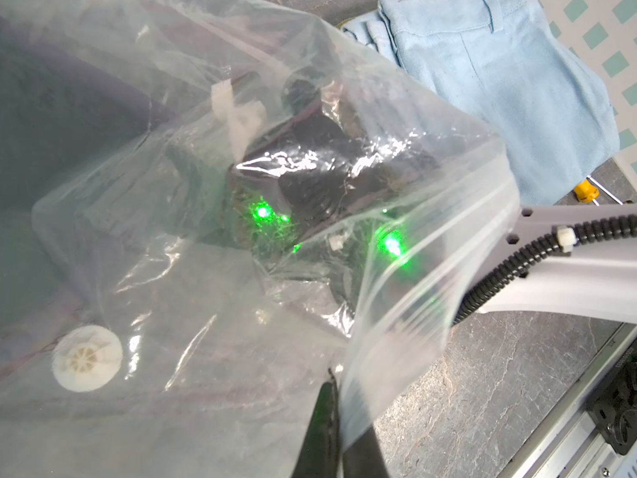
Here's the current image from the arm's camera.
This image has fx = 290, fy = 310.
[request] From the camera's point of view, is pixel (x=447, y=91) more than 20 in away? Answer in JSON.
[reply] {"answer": false}
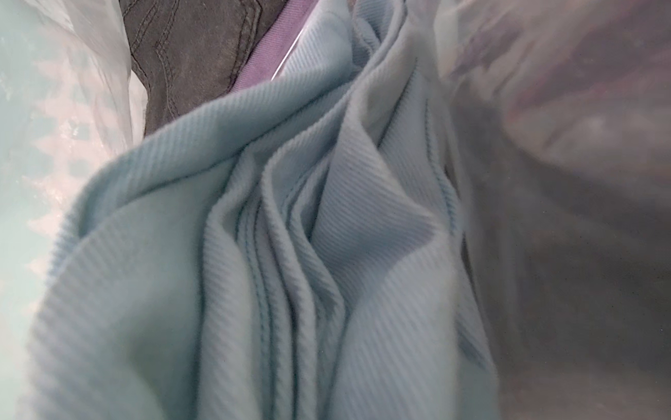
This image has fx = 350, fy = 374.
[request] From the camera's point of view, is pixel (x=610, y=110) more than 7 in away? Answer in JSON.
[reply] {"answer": false}
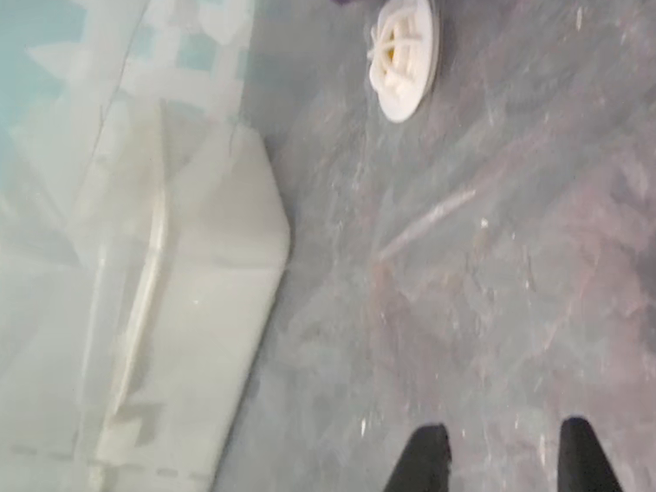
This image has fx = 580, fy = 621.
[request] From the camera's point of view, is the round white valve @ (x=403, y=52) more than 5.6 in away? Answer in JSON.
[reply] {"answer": true}
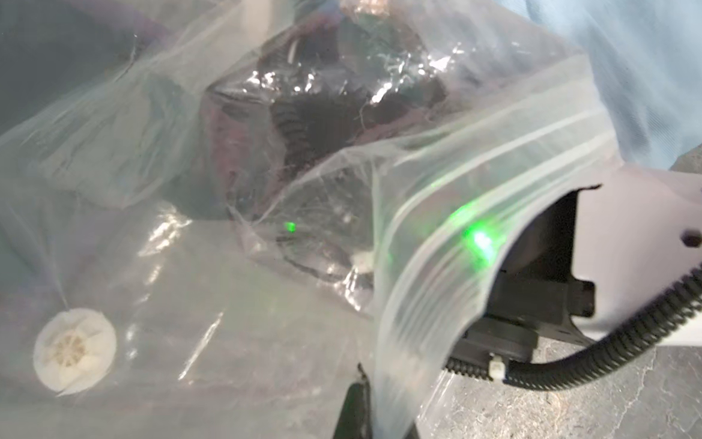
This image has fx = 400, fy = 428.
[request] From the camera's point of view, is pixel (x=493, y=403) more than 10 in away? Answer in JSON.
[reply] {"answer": true}
